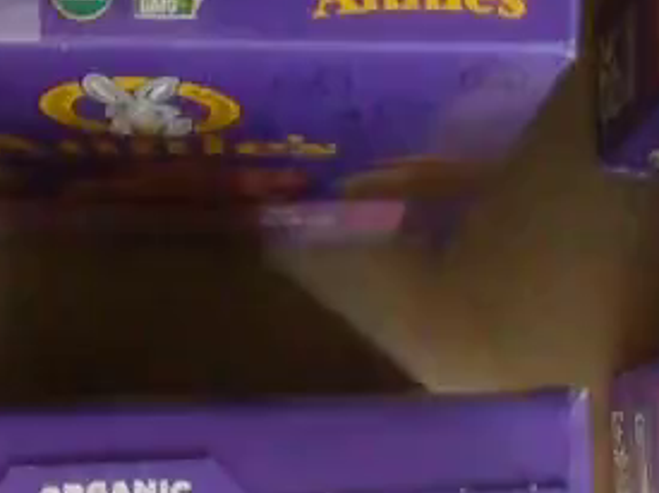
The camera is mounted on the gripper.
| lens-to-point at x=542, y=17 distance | 21.7 cm |
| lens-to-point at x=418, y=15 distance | 21.7 cm |
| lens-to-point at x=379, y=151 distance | 28.0 cm |
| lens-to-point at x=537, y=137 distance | 42.2 cm |
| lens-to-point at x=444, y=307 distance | 41.2 cm |
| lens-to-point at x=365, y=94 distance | 24.0 cm |
